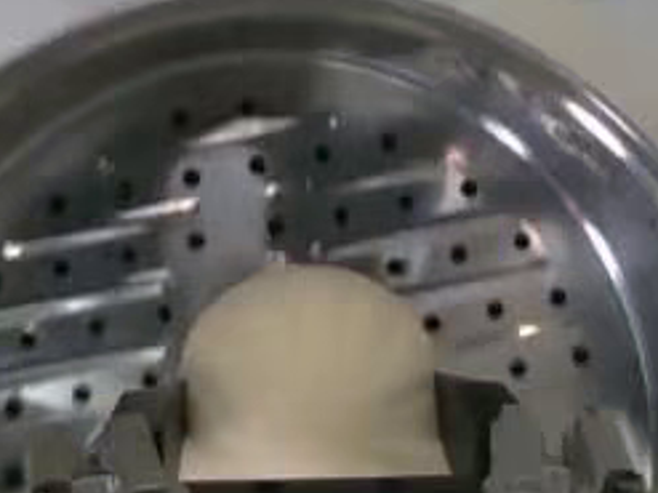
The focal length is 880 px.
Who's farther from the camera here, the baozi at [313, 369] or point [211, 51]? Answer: point [211, 51]
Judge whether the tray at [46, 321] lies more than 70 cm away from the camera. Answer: No
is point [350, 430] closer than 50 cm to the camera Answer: Yes
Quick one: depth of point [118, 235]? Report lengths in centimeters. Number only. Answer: 31.7
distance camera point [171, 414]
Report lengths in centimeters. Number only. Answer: 22.4
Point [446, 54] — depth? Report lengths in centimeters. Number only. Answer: 28.1
